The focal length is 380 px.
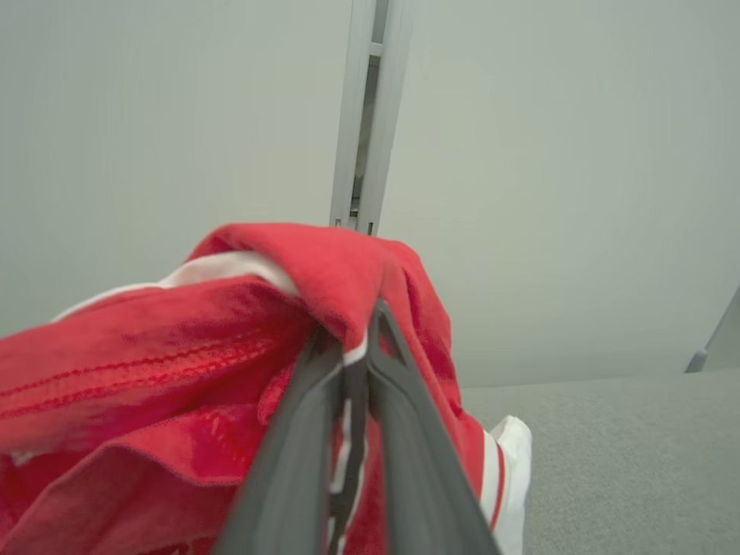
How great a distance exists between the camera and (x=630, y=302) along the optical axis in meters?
0.846

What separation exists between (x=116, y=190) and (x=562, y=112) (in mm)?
720

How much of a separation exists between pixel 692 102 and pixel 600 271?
0.328m

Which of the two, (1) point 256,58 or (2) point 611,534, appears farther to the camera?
(1) point 256,58

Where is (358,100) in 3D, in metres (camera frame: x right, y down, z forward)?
(-0.020, -0.269, 0.599)

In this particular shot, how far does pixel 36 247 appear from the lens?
54.5cm

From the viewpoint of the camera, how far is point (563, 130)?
67.6 cm

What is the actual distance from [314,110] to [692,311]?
3.075 feet

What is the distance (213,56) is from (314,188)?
0.227 m

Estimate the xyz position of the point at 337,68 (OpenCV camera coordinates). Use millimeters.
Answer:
(-50, -306, 575)

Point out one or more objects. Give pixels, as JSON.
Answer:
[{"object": "clothing", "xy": [156, 401]}]

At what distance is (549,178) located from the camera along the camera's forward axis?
70.3 cm

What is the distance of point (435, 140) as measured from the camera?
640 mm

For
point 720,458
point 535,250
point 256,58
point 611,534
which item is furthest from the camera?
point 535,250

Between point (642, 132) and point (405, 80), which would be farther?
point (642, 132)

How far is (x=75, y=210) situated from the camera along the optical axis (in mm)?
544

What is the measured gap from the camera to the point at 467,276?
2.446 ft

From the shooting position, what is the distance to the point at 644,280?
0.831 meters
